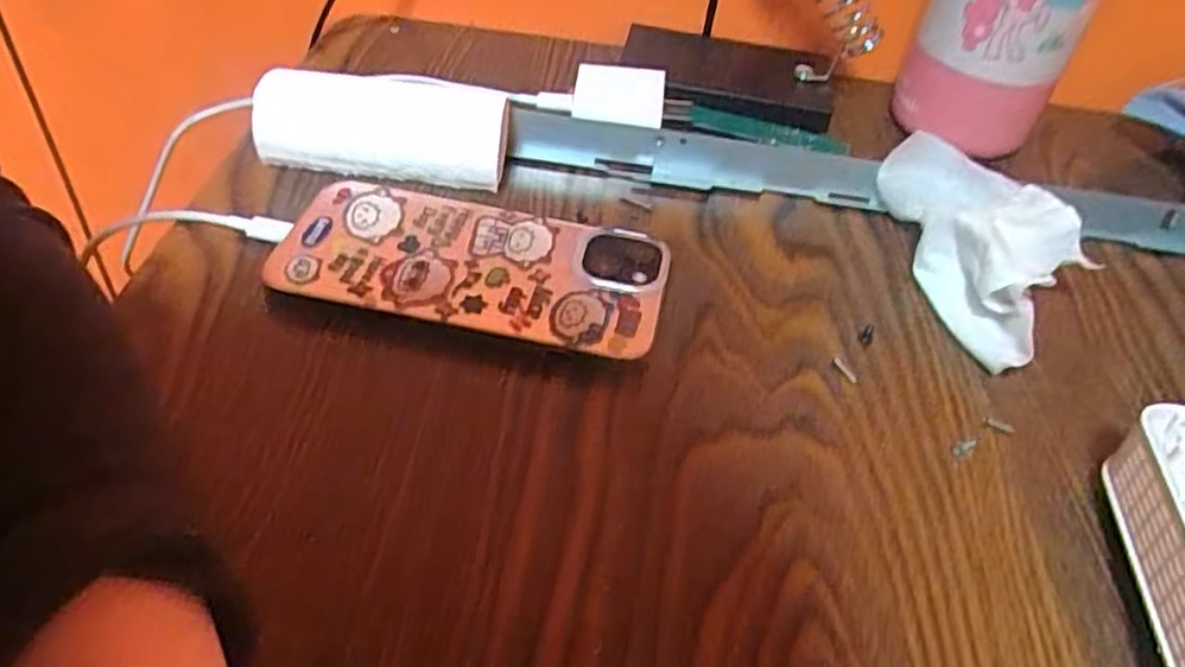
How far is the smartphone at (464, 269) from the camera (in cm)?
30.9
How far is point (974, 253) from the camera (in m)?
0.309
